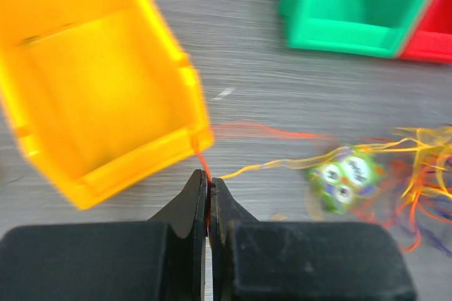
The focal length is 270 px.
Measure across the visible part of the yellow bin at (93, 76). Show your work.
Real size ≈ 12.0 cm
Edges: (6, 111), (169, 29)
Size in the image = √((169 − 6)² + (111 − 29)²) = 182 px
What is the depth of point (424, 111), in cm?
32.0
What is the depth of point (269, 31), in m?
0.305
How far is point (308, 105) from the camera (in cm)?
29.5
